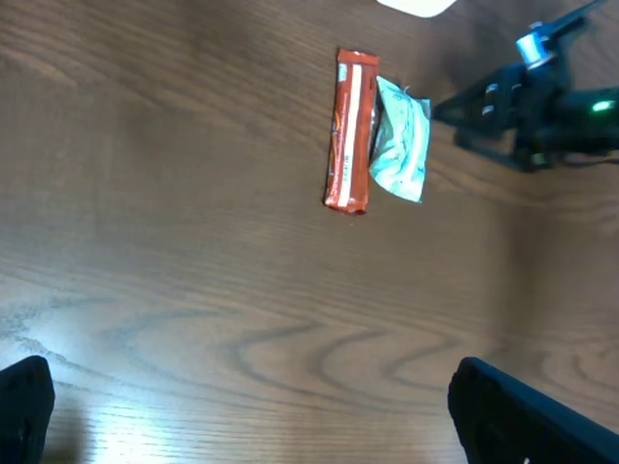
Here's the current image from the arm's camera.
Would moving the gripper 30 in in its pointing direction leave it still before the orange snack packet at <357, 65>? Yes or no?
no
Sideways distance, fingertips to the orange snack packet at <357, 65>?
Best guess: 11.8 cm right.
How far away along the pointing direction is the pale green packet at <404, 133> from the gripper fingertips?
About 38.3 cm.
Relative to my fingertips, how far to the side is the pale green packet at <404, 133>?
16.8 cm right to line up with the pale green packet at <404, 133>.
